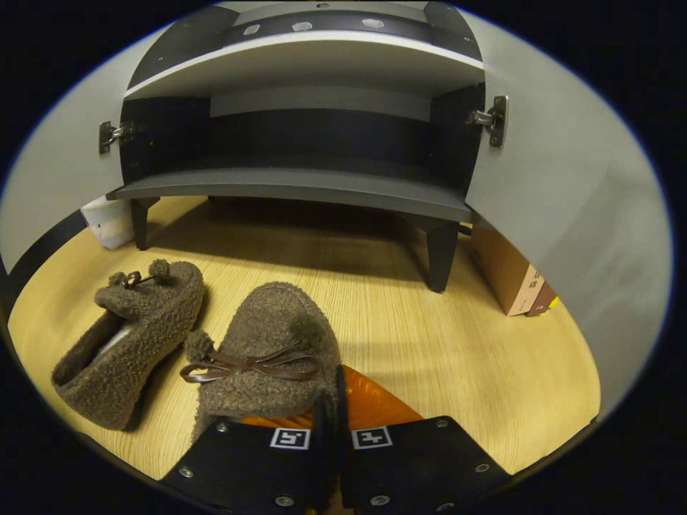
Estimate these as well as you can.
In camera coordinates, the wooden floor at (441,343) has a depth of 0.203 metres.
The distance from the camera to the cardboard box at (509,275) is 0.234 metres.
The camera is separated from pixel (309,353) by 0.119 metres.
